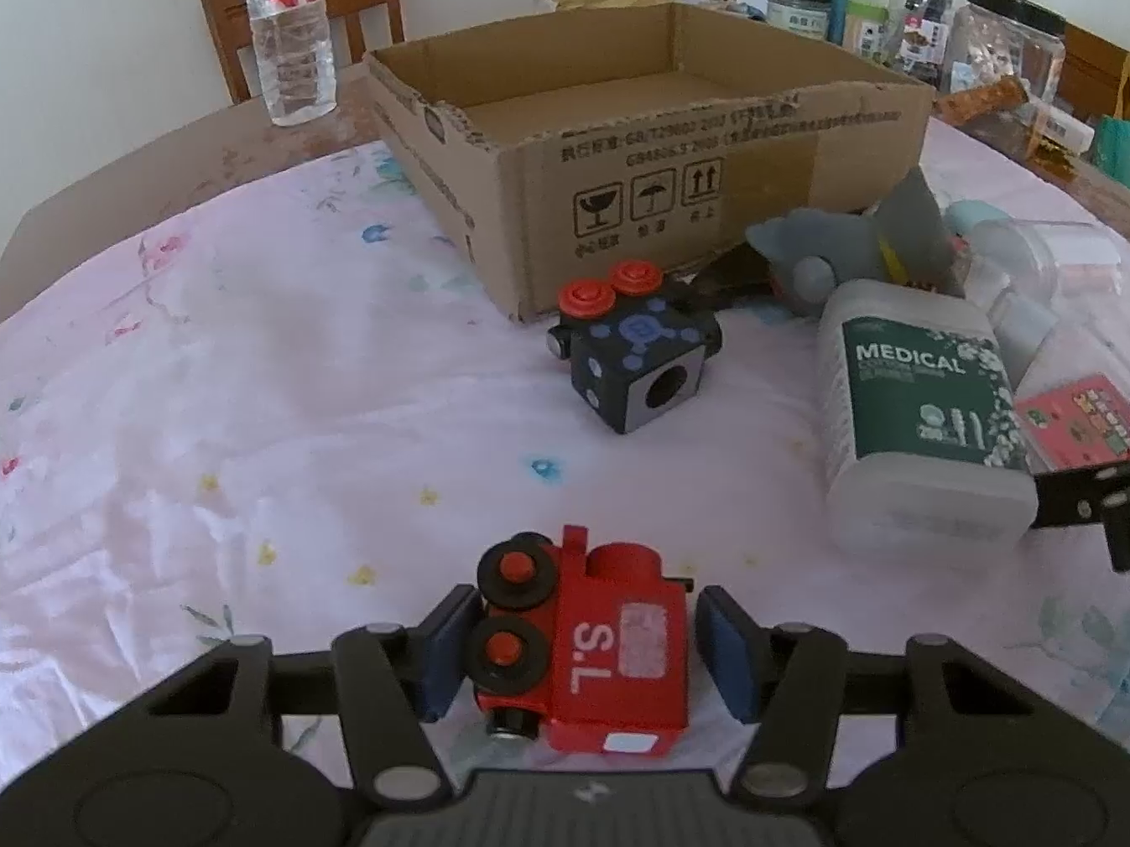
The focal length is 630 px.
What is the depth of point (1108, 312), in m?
0.255
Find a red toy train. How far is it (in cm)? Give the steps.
Position in the image: (577, 650)
Opposite edges: (470, 635), (686, 643)
Span in the image = √((686 - 470)² + (643 - 635)²) = 216 px
True span ≈ 4.5 cm
Depth = focal length · true span / span in the image = 630 · 4.5 / 216 = 13.1 cm
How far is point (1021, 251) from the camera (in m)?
0.204
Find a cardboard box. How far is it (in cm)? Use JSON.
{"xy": [567, 147], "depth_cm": 18.6}
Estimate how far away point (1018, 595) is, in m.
0.157
